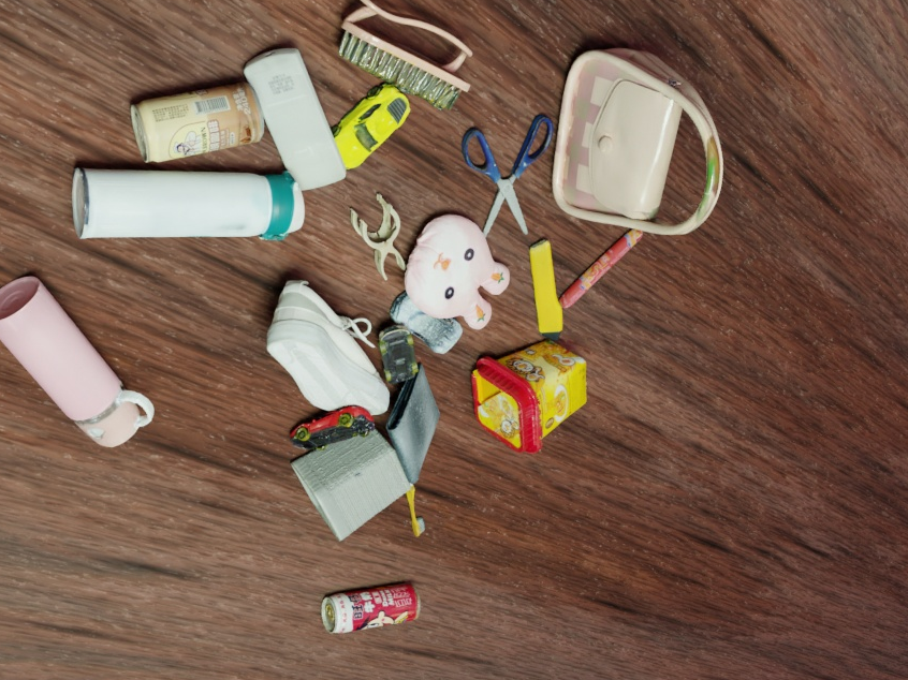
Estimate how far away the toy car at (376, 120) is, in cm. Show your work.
Edge pixels: (341, 159), (406, 95)
True size ≈ 9.6 cm
Size in the image = √((406 - 341)² + (159 - 95)²) = 91 px
Focal length ≈ 980 px
Distance from the camera = focal length · true size / size in the image = 980 · 9.6 / 91 = 103.4 cm
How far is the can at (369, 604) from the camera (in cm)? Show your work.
Edge pixels: (321, 615), (418, 600)
True size ≈ 13.9 cm
Size in the image = √((418 - 321)² + (615 - 600)²) = 98 px
Distance from the camera = focal length · true size / size in the image = 980 · 13.9 / 98 = 139.0 cm
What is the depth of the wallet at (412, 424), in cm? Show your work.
Edge pixels: (420, 365), (413, 483)
True size ≈ 14.8 cm
Size in the image = √((420 - 413)² + (483 - 365)²) = 118 px
Distance from the camera = focal length · true size / size in the image = 980 · 14.8 / 118 = 122.9 cm
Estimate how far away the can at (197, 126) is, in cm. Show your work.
Edge pixels: (134, 134), (260, 111)
True size ≈ 12.3 cm
Size in the image = √((260 - 134)² + (134 - 111)²) = 128 px
Distance from the camera = focal length · true size / size in the image = 980 · 12.3 / 128 = 94.2 cm
